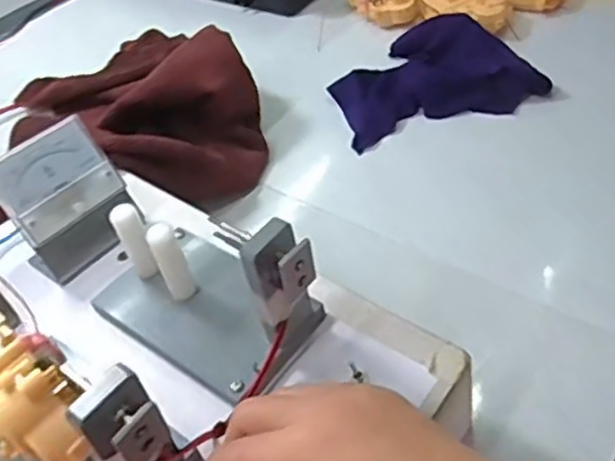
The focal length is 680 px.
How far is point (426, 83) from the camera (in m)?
0.63
